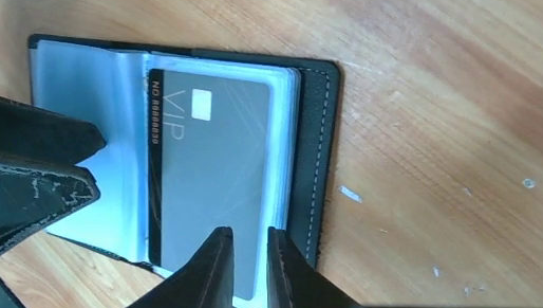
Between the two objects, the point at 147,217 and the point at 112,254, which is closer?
the point at 147,217

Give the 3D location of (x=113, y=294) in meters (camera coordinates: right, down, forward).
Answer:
(-0.084, 0.075, 0.234)

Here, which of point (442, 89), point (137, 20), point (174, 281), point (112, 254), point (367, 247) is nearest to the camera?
point (174, 281)

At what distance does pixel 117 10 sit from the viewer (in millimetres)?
190

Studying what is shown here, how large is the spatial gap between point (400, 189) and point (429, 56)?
42 millimetres

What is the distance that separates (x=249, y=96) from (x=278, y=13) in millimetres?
30

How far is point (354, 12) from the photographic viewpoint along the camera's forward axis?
5.74 inches

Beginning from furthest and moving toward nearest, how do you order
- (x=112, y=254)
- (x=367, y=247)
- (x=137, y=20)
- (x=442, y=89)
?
(x=112, y=254), (x=137, y=20), (x=367, y=247), (x=442, y=89)

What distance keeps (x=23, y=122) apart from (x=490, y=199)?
178mm

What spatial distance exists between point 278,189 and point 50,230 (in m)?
0.143

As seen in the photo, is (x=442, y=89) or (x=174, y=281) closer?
(x=174, y=281)

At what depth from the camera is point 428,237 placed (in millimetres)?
149

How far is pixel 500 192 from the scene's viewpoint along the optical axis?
136mm

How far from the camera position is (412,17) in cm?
13.8

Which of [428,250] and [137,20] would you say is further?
[137,20]

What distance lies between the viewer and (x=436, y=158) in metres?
0.143

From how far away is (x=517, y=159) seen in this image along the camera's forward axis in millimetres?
133

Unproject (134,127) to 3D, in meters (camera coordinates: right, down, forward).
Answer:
(-0.058, -0.011, 0.189)

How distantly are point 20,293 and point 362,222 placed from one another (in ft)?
0.775

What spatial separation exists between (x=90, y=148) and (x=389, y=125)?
0.422ft

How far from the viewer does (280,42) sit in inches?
6.29

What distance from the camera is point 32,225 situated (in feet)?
0.521

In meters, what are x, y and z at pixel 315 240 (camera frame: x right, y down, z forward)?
(0.016, 0.031, 0.163)
